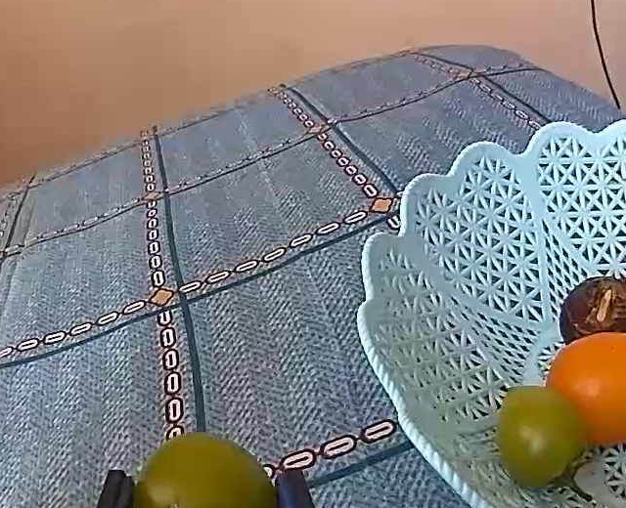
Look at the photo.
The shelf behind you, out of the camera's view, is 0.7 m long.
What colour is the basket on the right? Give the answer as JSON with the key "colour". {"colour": "light blue"}
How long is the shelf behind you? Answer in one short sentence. The shelf is 0.7 m long.
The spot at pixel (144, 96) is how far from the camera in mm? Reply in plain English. Roughly 1135 millimetres.
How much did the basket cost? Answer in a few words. Can't tell from the photo.
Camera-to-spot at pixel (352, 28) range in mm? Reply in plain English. Estimated at 1169 millimetres.
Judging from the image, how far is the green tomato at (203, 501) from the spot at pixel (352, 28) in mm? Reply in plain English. roughly 1184 millimetres
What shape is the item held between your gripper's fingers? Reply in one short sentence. It is round.
